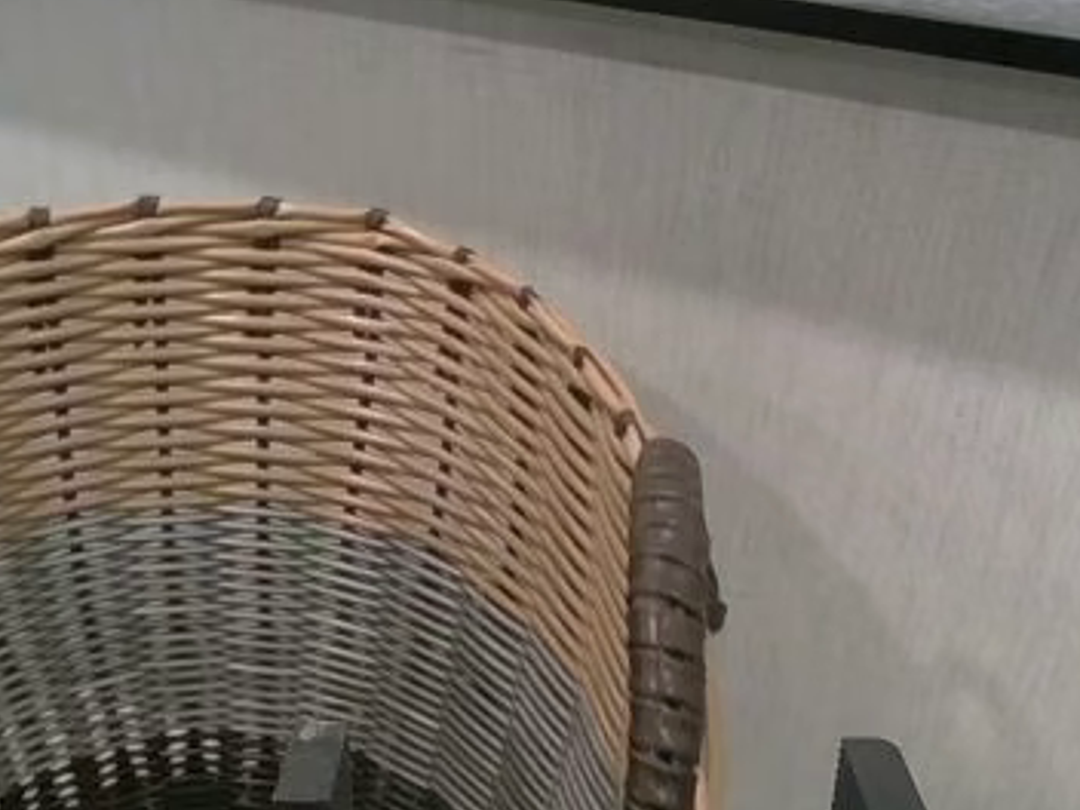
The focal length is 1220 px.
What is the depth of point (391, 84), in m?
0.526
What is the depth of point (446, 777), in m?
0.512
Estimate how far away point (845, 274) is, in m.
0.467
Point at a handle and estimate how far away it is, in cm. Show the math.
Location: (658, 685)
Edges: (629, 714), (708, 719)
Span in pixels = sqrt((708 - 629)^2 + (719 - 714)^2) = 79 px
Physical span: about 1.2 cm
Distance from the camera = focal length * physical span / span in pixels = 1220 * 1.2 / 79 = 18.5 cm
